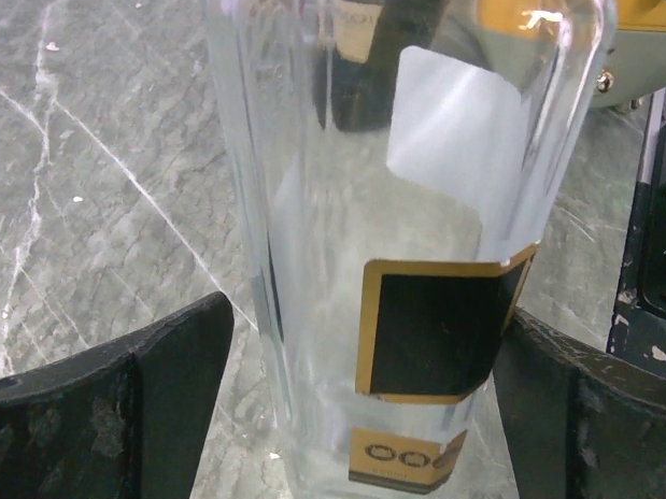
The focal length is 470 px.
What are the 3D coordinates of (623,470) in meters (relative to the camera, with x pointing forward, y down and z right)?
(0.064, 0.033, 0.043)

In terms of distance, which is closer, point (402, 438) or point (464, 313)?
point (464, 313)

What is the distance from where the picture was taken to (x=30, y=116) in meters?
0.333

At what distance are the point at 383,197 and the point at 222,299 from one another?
76mm

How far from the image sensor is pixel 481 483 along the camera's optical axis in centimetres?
24.5

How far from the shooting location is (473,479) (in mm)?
246

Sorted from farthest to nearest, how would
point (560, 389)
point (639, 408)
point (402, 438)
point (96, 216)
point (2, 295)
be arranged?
point (96, 216) → point (2, 295) → point (402, 438) → point (560, 389) → point (639, 408)

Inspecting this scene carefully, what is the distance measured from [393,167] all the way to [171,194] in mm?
257

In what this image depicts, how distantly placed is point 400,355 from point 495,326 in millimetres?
23

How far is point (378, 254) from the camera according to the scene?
0.312 ft

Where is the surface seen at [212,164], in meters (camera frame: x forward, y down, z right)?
(0.329, -0.059, -0.082)

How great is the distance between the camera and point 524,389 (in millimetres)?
108

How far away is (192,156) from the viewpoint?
33.0 centimetres

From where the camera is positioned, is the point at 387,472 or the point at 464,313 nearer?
the point at 464,313

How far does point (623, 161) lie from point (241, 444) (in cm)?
36.3

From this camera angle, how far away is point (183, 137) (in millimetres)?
337

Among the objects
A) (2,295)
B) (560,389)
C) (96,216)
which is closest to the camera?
(560,389)

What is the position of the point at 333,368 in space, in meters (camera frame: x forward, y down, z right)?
(0.117, 0.030, 0.000)

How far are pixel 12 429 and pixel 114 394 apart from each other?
0.91 inches

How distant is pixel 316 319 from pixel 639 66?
0.355 metres

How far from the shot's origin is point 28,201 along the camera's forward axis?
0.990 ft

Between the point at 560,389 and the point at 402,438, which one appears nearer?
the point at 560,389

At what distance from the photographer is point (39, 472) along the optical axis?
68 millimetres
